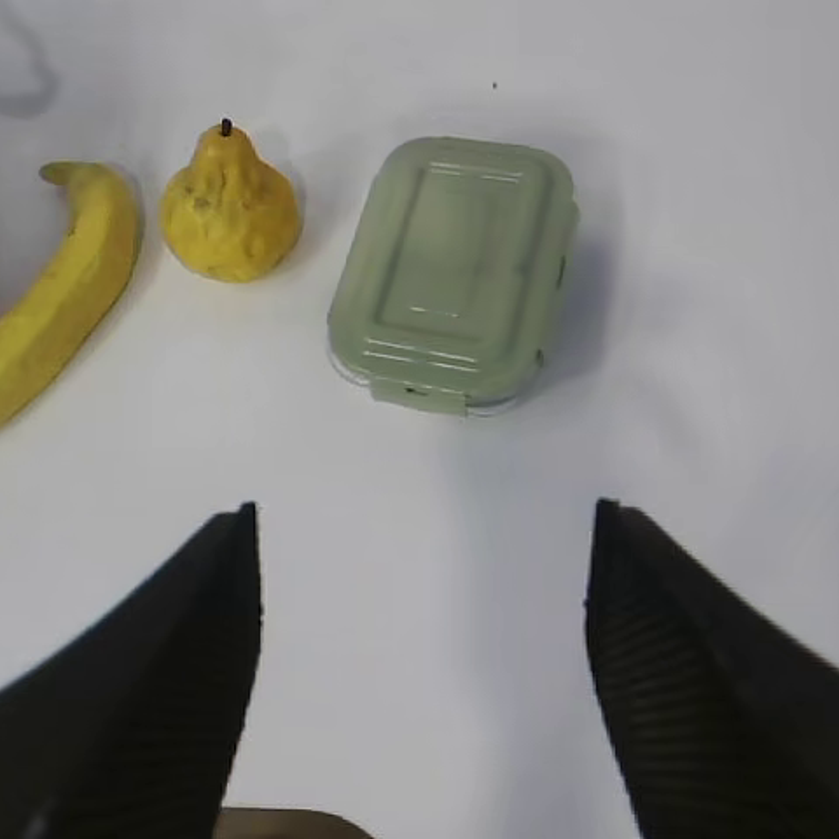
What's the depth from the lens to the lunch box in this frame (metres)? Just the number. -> 0.407
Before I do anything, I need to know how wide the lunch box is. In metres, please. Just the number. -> 0.107
